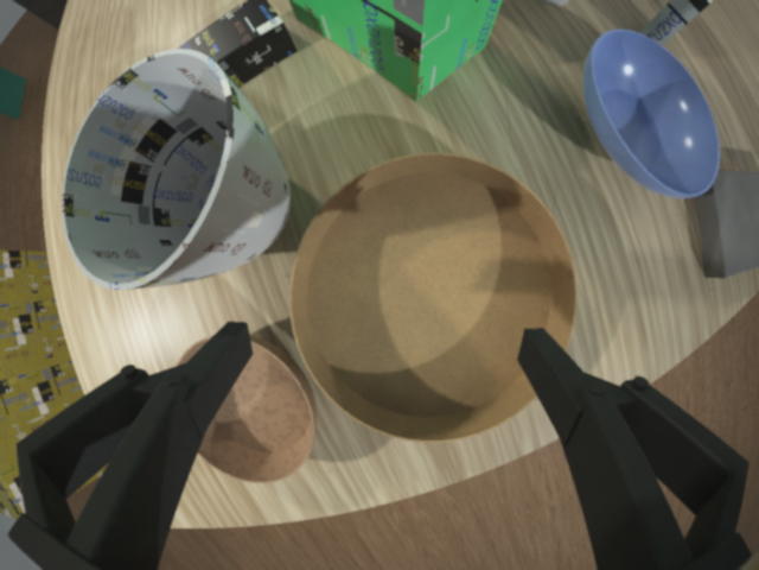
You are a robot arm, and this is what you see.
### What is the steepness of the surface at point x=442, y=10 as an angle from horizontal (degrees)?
90°

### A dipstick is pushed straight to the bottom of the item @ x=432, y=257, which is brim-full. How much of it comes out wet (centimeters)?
2.5 centimeters

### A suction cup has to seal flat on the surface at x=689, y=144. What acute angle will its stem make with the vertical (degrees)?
54°

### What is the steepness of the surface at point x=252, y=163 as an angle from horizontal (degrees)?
88°

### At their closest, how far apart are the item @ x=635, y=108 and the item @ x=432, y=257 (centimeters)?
5.2 centimeters

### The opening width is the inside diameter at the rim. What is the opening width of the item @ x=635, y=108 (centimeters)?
9.7 centimeters

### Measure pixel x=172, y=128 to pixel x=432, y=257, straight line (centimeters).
13.5 centimeters

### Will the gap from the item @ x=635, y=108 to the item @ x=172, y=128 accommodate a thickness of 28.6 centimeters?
no

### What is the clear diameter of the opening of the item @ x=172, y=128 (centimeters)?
7.5 centimeters

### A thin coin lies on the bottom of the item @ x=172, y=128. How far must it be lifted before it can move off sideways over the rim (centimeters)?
8.1 centimeters

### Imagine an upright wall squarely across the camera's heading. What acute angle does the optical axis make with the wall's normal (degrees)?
86°

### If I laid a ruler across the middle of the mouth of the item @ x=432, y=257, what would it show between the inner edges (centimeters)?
12.1 centimeters

